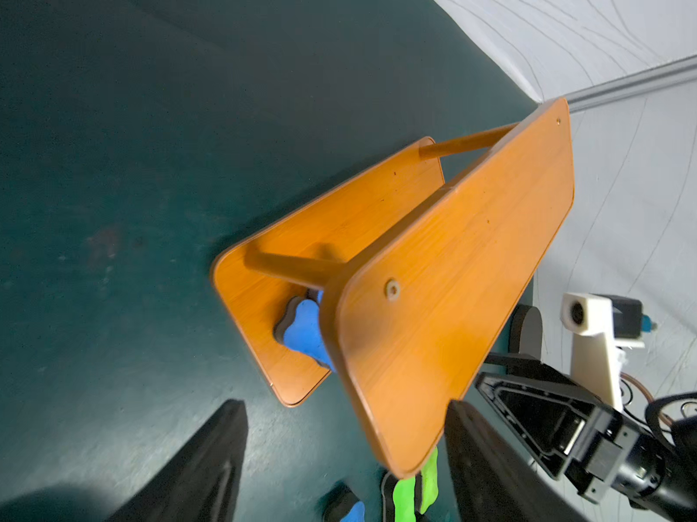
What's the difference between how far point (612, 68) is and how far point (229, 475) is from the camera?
Around 0.399 m.

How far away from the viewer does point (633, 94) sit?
Around 0.511 m.

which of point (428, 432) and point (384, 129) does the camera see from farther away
Point (384, 129).

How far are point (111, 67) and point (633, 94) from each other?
Around 0.747 m.

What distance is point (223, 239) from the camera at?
Around 0.205 m.

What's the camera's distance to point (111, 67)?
Around 0.159 m.

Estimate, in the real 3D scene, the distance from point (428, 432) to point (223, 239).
Around 0.166 m.

